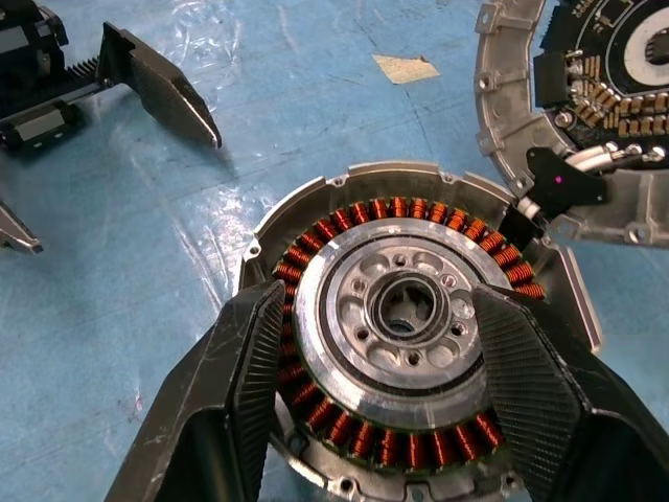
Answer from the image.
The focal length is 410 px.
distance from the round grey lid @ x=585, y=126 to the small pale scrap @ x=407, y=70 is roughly 5 in
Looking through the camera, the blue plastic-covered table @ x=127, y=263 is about 6 in away.
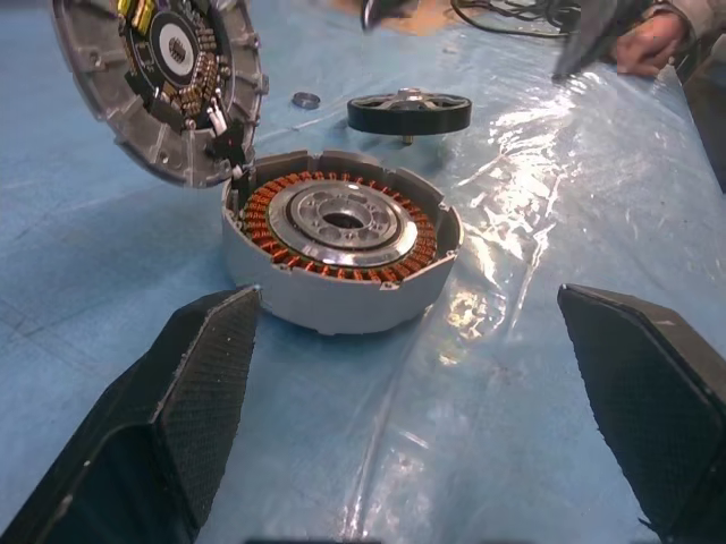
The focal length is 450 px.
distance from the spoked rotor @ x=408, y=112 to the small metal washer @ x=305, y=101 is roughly 4 in
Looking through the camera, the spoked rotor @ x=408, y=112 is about 11 in away.
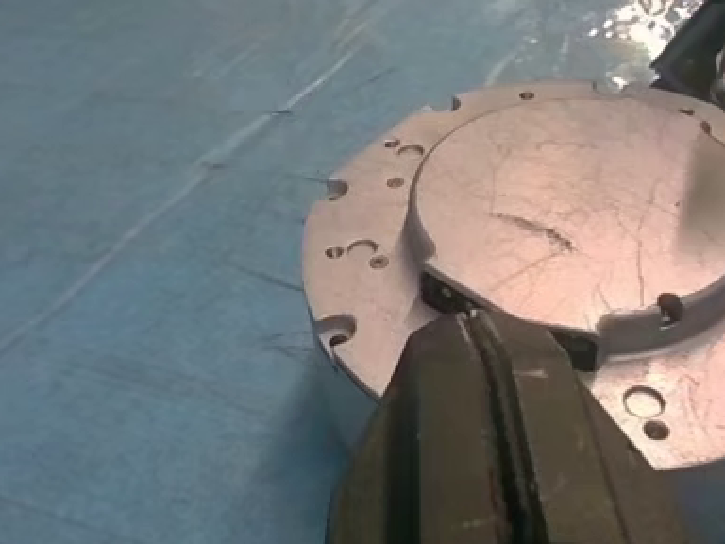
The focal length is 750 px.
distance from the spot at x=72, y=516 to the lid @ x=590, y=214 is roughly 4 in
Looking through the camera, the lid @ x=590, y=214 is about 5 in away.
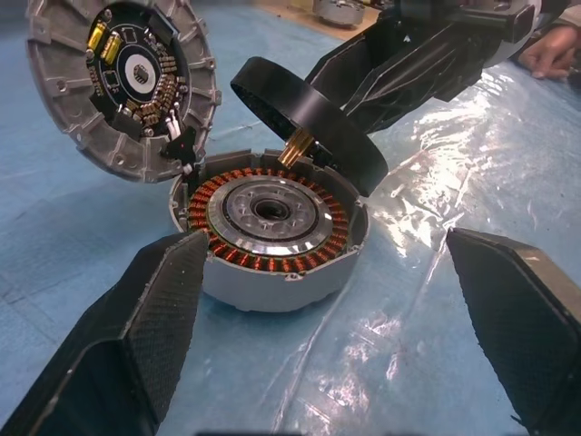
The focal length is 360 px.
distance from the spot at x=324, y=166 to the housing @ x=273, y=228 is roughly 2 in
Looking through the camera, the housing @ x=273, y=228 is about 6 in away.
